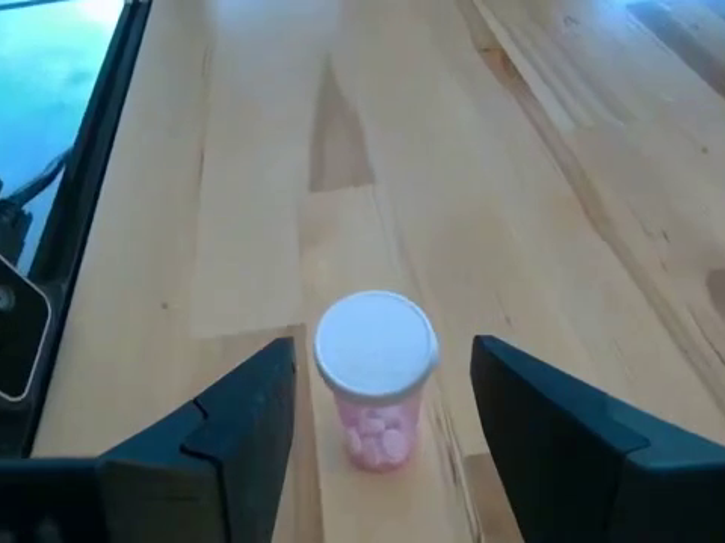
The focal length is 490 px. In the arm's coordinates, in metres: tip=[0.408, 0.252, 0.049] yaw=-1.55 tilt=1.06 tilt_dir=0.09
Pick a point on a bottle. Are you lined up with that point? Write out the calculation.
Bottle: at (375, 376)
Where the gripper would land, going straight down: (392, 355)
Gap right in the picture ~ -0.004 m
Gap up in the picture ~ -0.008 m
Picture right, in the arm's axes = (cos(yaw), sin(yaw)) = (cos(-1.55), sin(-1.55)) = (0.021, -1.000)
Picture up, in the arm's axes = (-sin(yaw), cos(yaw)) = (1.000, 0.021)
Move = gap right * picture right + gap up * picture up = -0.004 * (0.021, -1.000) + (-0.008) * (1.000, 0.021) = (-0.008, 0.004) m
New position = tip + move = (0.408, 0.252) + (-0.008, 0.004) = (0.400, 0.256) m
Distance to move = sqrt((-0.008)**2 + 0.004**2) = 0.009 m
Lined up (within 0.02 m)? 0.009 < 0.02, so yes
